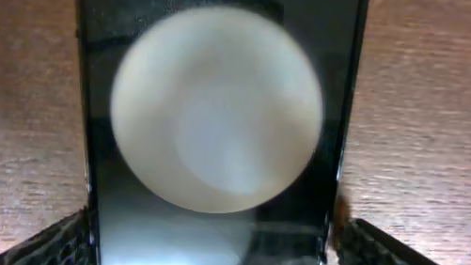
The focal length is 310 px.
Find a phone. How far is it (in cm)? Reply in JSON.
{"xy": [170, 249], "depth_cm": 9.9}
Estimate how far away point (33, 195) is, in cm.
9.5
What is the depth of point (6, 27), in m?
0.083
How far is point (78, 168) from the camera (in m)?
0.093
